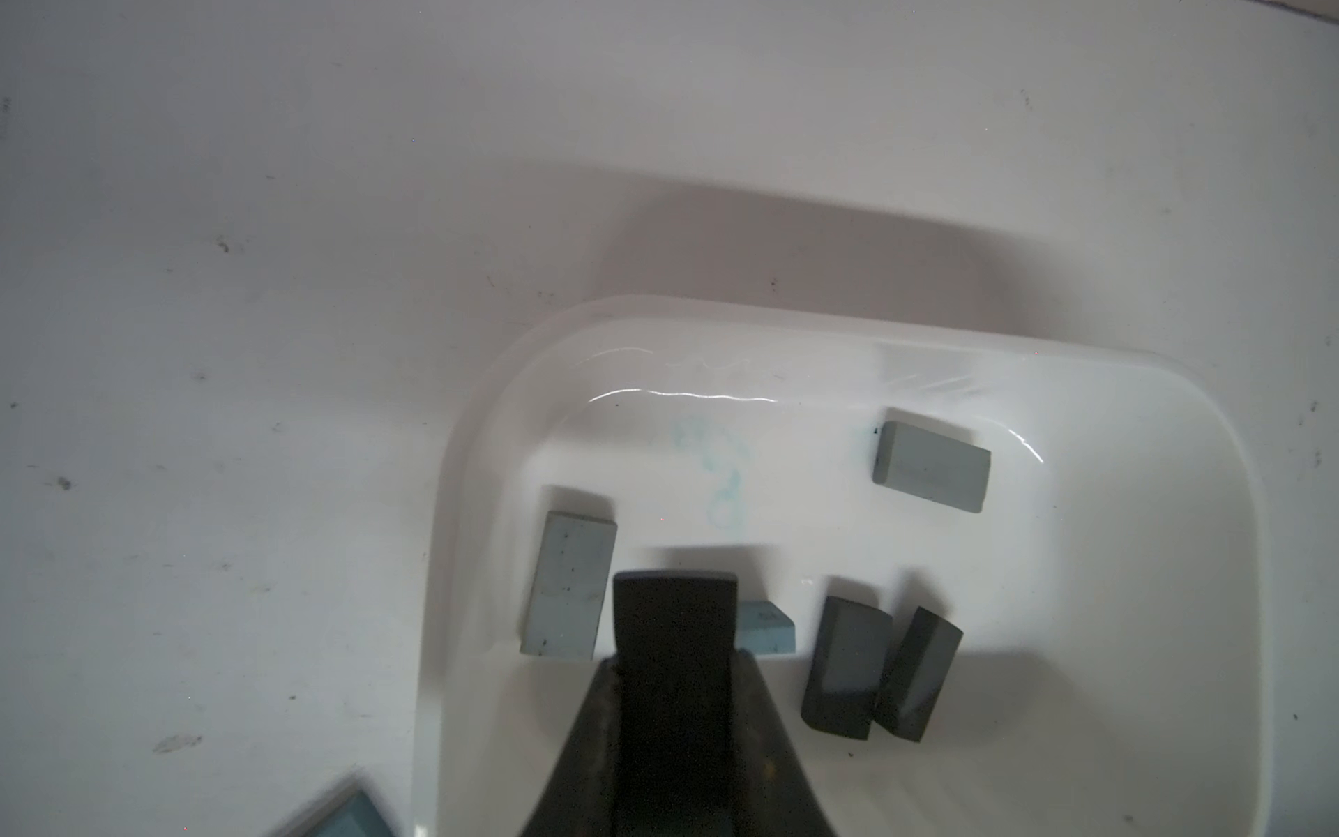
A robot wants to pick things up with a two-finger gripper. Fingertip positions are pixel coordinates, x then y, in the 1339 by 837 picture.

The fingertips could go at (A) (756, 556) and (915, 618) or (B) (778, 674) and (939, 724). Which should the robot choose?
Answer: B

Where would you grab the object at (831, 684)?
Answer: [[819, 764], [926, 575]]

